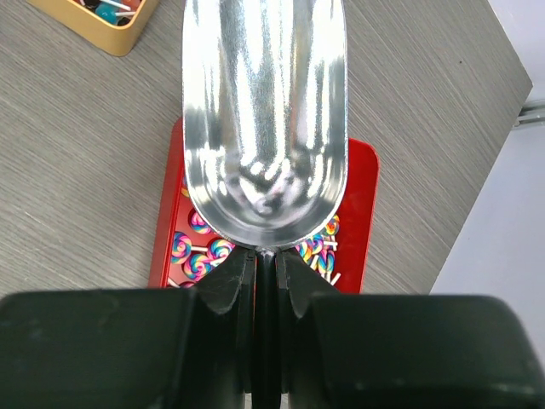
Looking at this photo, is the empty silver scoop near (266, 119) or the point at (209, 261) farther from where the picture was taken? the point at (209, 261)
Which is closer to where the photo was taken from, the point at (203, 149) or the red tin near (365, 196)? the point at (203, 149)
Tell me if the point at (95, 68) is farther away than the point at (456, 221). no
What's the depth of the point at (287, 245) in this frame, in centimeters? 11.7 centimeters
